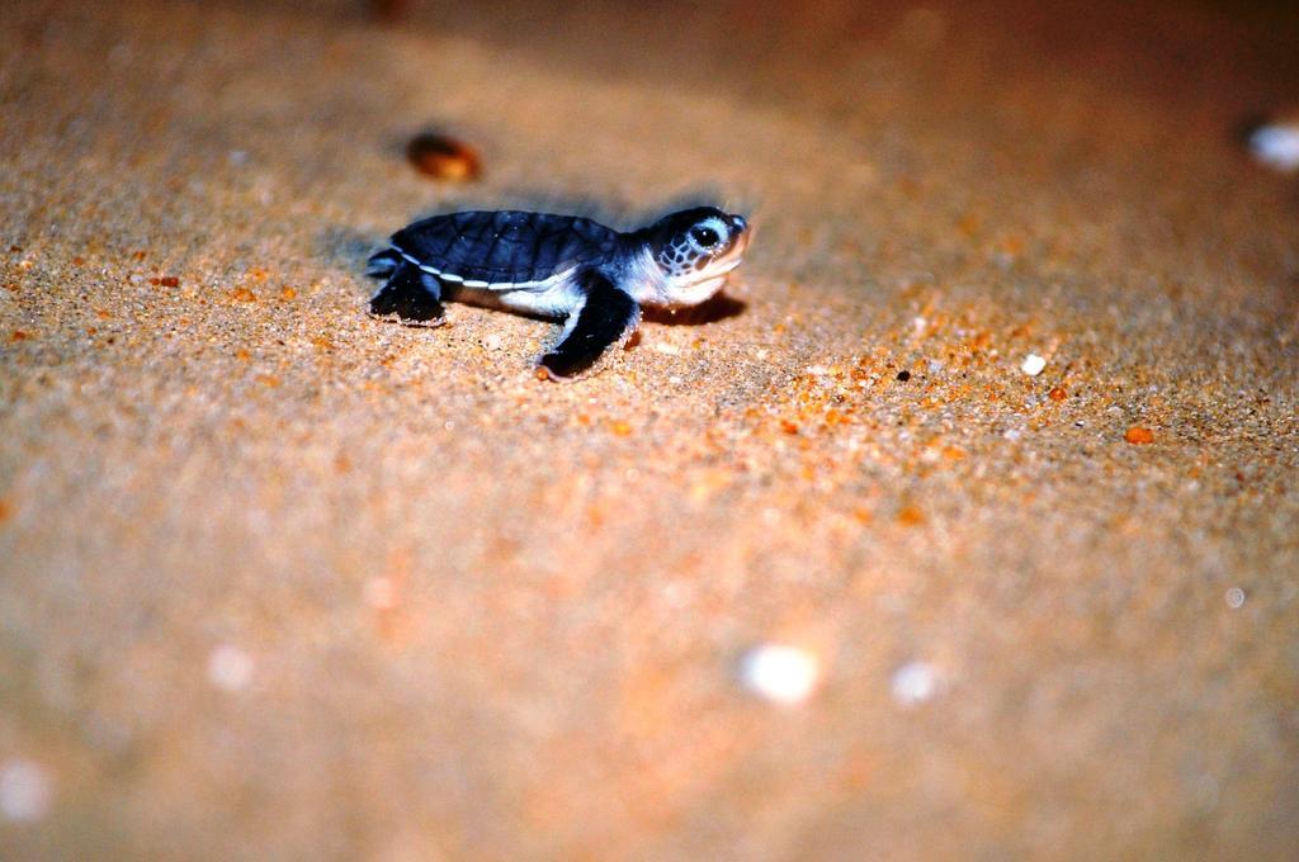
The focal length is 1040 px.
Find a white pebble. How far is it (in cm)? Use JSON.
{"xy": [779, 672], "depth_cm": 14.6}
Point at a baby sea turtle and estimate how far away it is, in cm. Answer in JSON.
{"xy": [557, 271], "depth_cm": 20.3}
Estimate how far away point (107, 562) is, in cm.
15.0
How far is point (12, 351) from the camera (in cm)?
17.9
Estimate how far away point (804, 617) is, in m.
0.153
